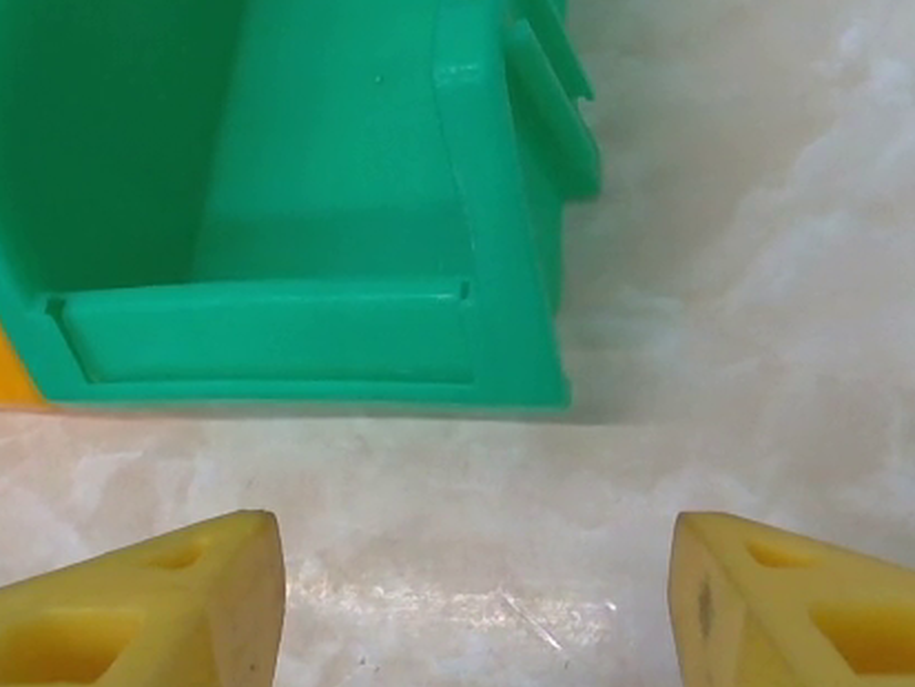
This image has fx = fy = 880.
How far ahead, along the approach direction, is the green bin at x=251, y=63 from the gripper fingers in mm?
=> 178 mm
